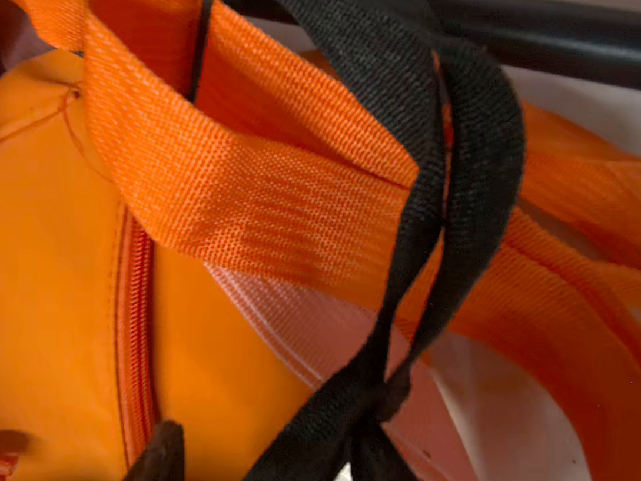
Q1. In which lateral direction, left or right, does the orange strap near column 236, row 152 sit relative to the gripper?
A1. Left.

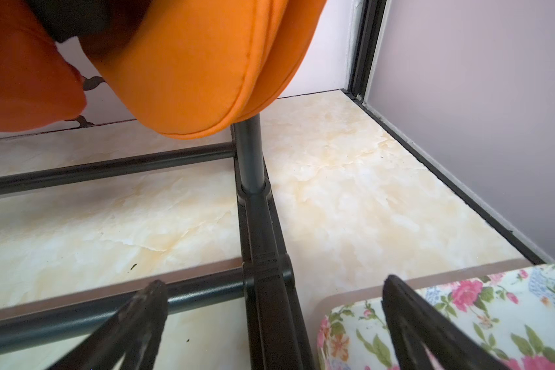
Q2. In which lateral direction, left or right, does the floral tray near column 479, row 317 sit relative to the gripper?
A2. Right.

